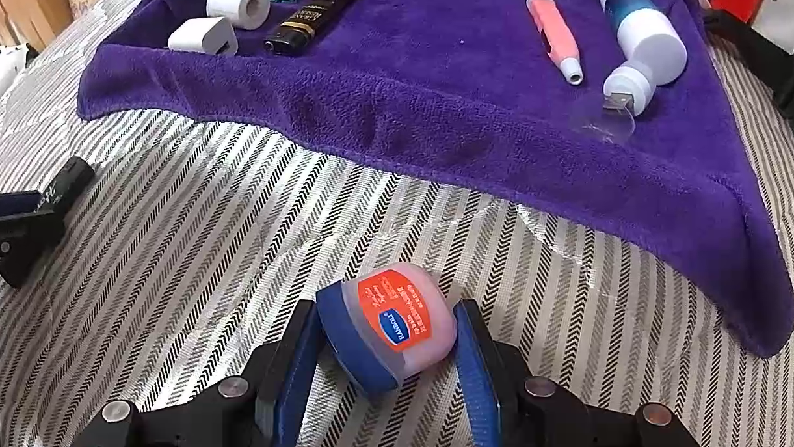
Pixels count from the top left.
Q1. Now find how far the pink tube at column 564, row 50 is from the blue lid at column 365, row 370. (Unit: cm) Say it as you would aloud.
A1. Seventeen centimetres

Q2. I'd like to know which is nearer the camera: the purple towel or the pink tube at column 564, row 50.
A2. The pink tube

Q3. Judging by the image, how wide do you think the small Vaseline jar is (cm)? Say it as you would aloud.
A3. Three centimetres

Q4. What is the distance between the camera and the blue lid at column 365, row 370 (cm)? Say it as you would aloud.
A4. Ten centimetres

